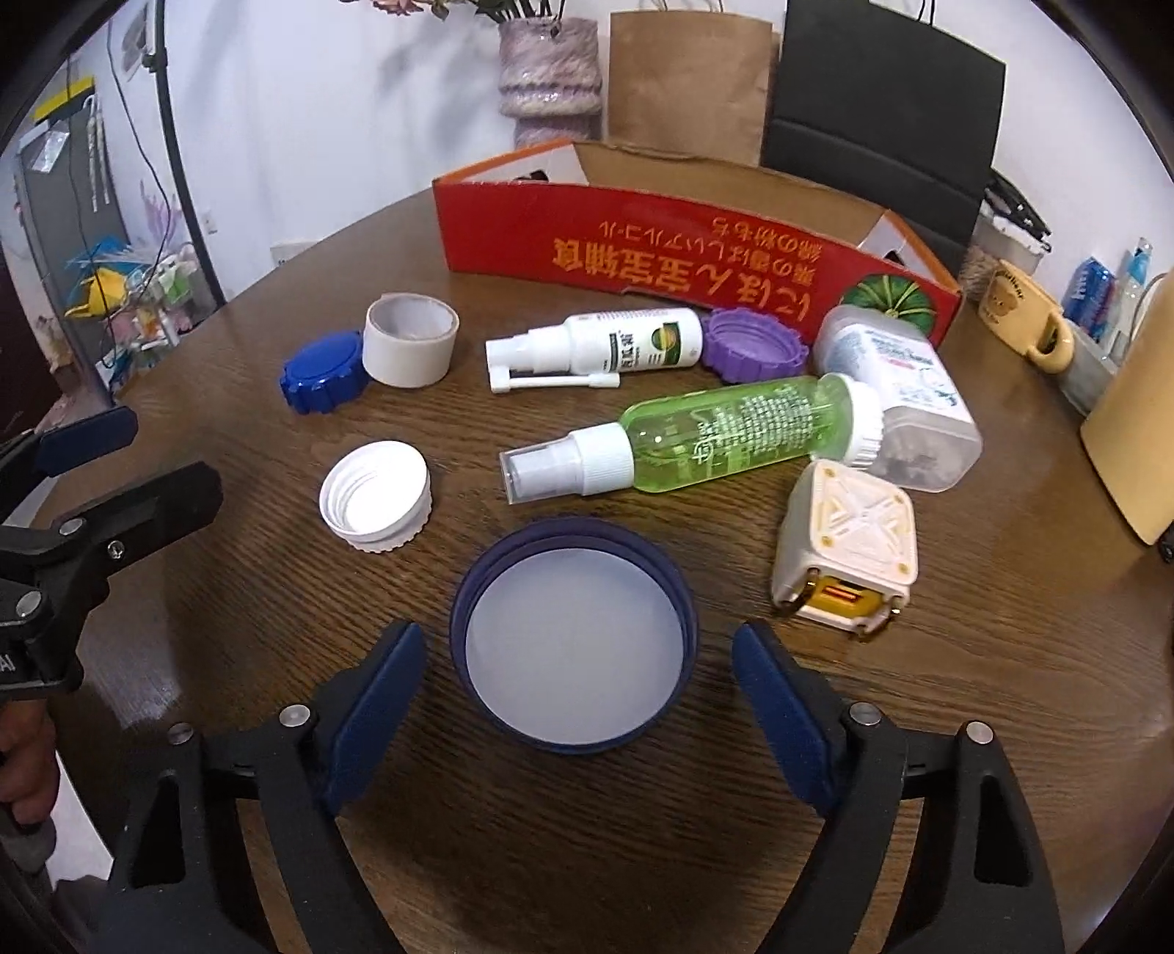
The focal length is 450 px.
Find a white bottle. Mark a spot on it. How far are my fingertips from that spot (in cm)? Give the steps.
Where the fingertips would meet: pixel (584, 622), depth ≈ 12.9 cm
White bottle: pixel (596, 346), depth ≈ 18.3 cm
Forward = object depth - fingertip depth = 18.3 - 12.9 = 5.4 cm
Right of the fingertips ≈ 0.6 cm
Down from the fingertips ≈ -10.1 cm
Straight-line distance = √(forward² + right² + down²) = √(5.4² + 0.6² + (-10.1)²) = 11.5 cm
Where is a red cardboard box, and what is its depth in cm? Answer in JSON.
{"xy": [711, 233], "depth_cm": 20.0}
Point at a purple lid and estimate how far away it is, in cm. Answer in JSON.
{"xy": [748, 346], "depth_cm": 19.5}
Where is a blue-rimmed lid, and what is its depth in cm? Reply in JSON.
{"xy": [323, 376], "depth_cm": 18.2}
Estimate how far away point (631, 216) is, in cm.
21.0
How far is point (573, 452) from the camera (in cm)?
14.0
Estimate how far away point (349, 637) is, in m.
0.126
